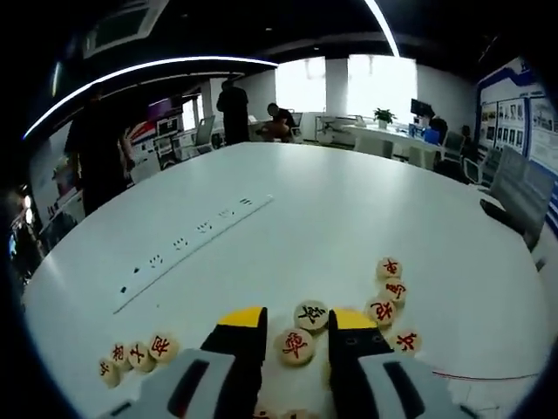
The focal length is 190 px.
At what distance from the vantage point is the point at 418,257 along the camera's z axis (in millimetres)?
177

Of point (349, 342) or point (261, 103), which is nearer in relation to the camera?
point (349, 342)

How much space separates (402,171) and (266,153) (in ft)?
1.463

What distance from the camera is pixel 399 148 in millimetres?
3038

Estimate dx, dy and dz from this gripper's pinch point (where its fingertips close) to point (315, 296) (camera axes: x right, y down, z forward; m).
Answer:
(0.023, 0.011, 0.028)

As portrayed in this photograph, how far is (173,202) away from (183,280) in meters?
0.240

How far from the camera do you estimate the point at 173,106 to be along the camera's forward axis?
1.841 meters

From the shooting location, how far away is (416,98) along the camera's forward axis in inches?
102.05

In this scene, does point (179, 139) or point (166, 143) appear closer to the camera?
point (166, 143)

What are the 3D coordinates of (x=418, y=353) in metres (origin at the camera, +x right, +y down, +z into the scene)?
(0.099, 0.100, 0.091)

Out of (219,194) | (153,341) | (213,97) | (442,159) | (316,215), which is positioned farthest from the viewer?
(213,97)

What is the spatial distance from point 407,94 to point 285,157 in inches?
168.29

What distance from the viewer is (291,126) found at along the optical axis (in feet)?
10.820

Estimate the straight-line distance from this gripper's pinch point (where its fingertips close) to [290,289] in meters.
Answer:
0.036

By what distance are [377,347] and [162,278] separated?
0.214 metres

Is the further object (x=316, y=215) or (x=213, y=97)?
(x=213, y=97)

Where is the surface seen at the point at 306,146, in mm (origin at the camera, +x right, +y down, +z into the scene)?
(56, -316, 682)

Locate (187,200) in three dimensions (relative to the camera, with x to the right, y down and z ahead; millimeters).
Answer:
(-215, -52, 329)

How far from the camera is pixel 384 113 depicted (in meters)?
2.167

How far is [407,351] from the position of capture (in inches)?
3.48

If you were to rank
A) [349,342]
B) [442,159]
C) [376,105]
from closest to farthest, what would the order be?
[349,342] → [442,159] → [376,105]

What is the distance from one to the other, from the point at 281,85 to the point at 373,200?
5620 mm

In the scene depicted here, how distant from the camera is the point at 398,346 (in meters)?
0.094

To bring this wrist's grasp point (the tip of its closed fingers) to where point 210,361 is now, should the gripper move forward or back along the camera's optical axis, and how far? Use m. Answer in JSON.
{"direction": "back", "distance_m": 0.075}

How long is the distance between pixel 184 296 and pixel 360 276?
0.575 feet

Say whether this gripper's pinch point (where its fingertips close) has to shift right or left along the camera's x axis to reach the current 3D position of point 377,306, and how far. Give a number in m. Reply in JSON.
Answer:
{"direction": "right", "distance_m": 0.069}

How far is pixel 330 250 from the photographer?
199 mm
